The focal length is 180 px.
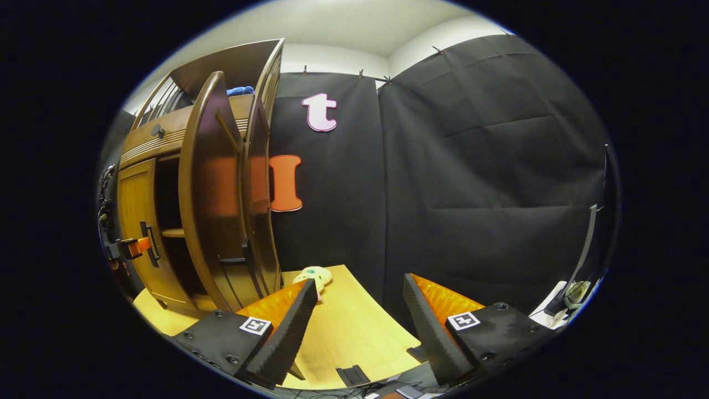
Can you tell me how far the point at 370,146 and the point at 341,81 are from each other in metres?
0.55

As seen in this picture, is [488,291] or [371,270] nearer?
[488,291]

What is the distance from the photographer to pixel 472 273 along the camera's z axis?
1.718ft

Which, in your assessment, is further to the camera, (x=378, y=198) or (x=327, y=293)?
(x=378, y=198)

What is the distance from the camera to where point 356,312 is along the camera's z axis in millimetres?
359

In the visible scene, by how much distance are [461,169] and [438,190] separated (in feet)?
0.48

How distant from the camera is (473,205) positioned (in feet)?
1.81

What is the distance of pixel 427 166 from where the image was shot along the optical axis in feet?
2.41

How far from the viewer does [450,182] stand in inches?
25.06

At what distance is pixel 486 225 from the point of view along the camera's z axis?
1.646ft

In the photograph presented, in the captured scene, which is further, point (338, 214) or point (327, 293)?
point (338, 214)

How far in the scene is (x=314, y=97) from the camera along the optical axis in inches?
30.47

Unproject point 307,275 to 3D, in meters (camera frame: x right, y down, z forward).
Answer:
(-0.150, 0.252, 0.489)

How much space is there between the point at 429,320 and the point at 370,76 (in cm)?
139.2

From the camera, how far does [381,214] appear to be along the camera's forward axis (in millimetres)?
902

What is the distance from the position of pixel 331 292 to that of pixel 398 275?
49.6 cm

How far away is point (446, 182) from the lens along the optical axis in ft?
2.14

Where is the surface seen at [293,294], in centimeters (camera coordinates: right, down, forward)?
(-4.7, 7.7, 11.1)

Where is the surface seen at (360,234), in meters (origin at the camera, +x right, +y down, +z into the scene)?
(0.022, 0.174, 0.858)

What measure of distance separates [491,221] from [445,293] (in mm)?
571

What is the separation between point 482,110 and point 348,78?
2.771ft
